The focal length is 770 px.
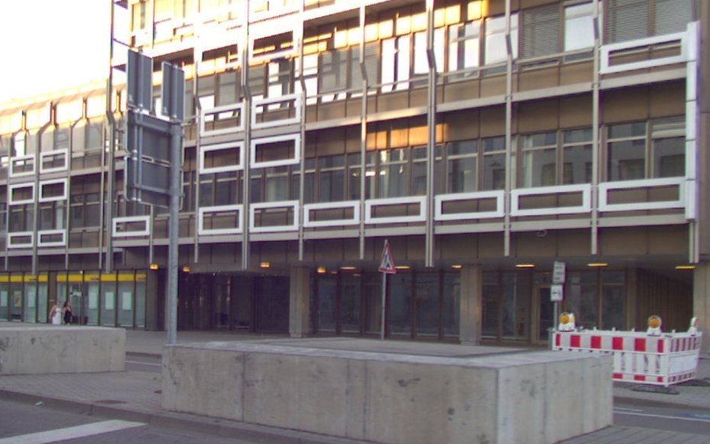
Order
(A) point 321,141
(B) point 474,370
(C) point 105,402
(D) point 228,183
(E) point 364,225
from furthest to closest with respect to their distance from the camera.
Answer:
(D) point 228,183 > (A) point 321,141 > (E) point 364,225 > (C) point 105,402 > (B) point 474,370

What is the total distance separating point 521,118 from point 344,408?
21.2 m

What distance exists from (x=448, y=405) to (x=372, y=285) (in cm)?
2975

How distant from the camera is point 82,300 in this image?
127 feet

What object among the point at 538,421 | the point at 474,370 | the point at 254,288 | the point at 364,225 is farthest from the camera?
the point at 254,288

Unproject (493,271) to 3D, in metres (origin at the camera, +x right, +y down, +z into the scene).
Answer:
(5.67, 2.09, 34.17)

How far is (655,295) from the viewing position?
115ft

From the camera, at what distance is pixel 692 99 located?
22829 mm

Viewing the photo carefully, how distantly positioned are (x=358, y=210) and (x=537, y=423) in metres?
21.2

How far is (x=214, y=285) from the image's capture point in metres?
40.4

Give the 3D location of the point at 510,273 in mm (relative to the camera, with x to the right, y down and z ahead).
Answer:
(6289, 2160, 33951)

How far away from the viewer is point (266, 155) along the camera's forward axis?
31.4m

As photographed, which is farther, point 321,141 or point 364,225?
point 321,141

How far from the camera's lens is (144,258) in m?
33.8

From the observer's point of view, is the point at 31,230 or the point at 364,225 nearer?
the point at 364,225

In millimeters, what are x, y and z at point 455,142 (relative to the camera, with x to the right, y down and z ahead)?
(3310, -2637, 28277)

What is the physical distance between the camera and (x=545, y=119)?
88.0 ft

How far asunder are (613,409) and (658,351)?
7.03 m

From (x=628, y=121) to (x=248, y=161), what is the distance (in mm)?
13116

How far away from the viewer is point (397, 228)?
2749cm

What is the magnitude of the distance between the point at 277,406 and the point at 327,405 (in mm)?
585

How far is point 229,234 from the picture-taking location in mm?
30585
